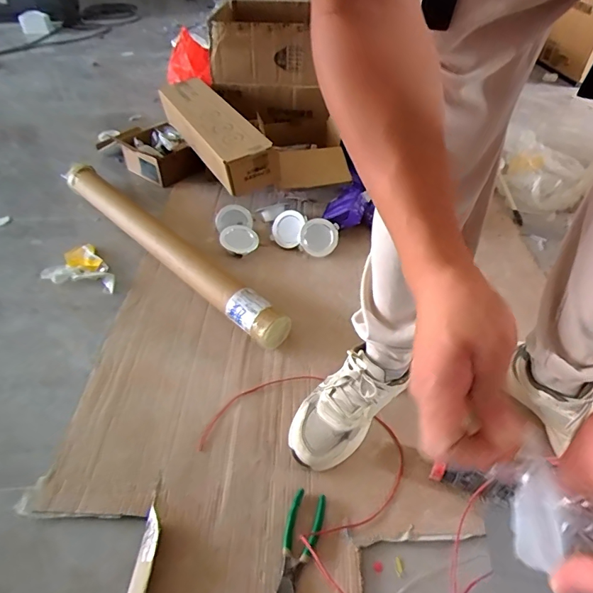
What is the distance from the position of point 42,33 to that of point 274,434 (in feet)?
7.888

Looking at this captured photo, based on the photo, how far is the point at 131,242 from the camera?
41.28 inches

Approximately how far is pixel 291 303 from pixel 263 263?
0.151m

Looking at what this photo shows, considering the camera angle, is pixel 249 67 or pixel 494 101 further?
pixel 249 67

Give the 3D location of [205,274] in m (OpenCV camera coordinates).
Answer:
(-0.192, -0.046, 0.903)

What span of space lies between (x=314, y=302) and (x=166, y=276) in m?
0.347

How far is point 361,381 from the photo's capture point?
657 millimetres

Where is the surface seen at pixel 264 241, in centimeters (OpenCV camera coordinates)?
(-8.0, -13.8, 108.1)

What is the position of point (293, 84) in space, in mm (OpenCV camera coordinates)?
(-10, -658, 1333)

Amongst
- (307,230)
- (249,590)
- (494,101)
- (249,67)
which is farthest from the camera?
(249,67)

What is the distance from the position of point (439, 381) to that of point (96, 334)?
0.774 metres

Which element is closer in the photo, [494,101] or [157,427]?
[494,101]

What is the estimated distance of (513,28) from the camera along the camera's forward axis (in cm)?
38.0

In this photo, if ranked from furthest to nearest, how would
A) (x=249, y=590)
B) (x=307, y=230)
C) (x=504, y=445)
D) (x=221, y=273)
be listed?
(x=307, y=230) → (x=221, y=273) → (x=249, y=590) → (x=504, y=445)

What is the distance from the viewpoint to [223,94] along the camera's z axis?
4.328 feet

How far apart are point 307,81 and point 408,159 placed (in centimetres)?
116.8

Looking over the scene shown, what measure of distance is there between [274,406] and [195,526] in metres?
0.222

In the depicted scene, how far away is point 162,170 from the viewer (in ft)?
3.984

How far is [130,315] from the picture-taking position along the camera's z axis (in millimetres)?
897

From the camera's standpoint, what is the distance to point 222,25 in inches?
50.69

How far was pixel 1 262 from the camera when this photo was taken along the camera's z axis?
3.217 feet

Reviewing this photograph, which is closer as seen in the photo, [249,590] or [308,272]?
[249,590]

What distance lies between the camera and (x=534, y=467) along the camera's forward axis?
0.942ft
